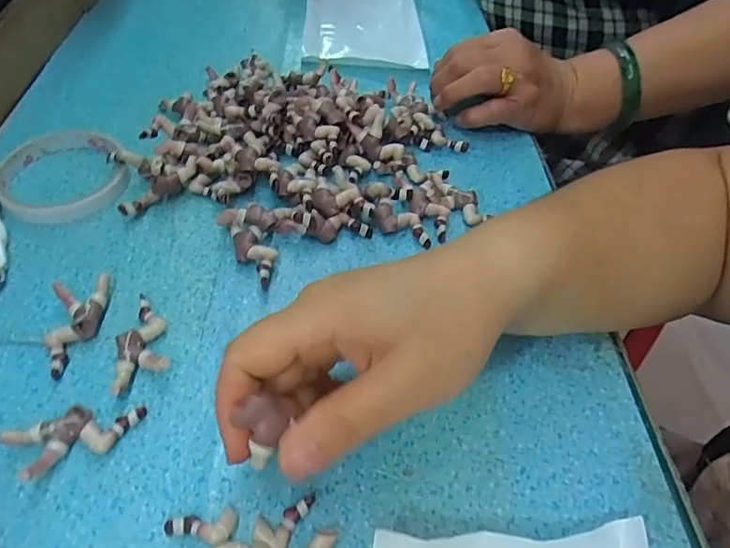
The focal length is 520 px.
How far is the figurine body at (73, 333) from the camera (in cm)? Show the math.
Edge pixels: (108, 274), (53, 378)
True size ≈ 6.2 cm
Apparent size = √((108 − 53)² + (378 − 274)²) = 118 px
Distance = focal length × true size ÷ apparent size = 520 × 6.2 ÷ 118 = 27.3 cm
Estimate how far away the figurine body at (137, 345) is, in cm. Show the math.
Edge pixels: (141, 294), (118, 396)
True size ≈ 5.5 cm
Apparent size = √((141 − 118)² + (396 − 294)²) = 105 px
Distance = focal length × true size ÷ apparent size = 520 × 5.5 ÷ 105 = 27.2 cm
